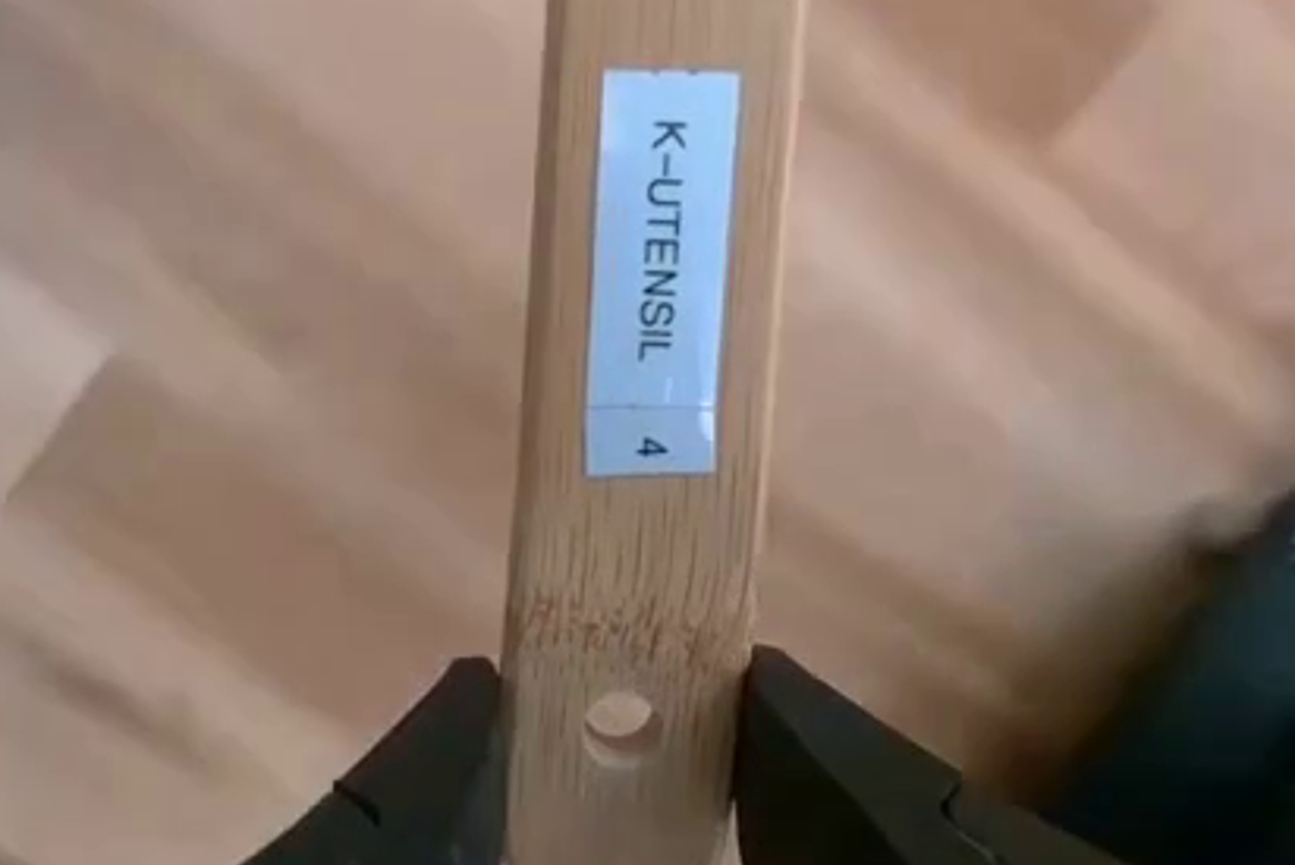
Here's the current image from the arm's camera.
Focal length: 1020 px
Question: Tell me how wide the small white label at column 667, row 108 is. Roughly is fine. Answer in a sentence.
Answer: The small white label at column 667, row 108 has a width of 1 centimeter.

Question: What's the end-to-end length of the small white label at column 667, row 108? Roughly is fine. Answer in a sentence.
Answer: A ruler laid along the small white label at column 667, row 108 would read about 3 centimeters.

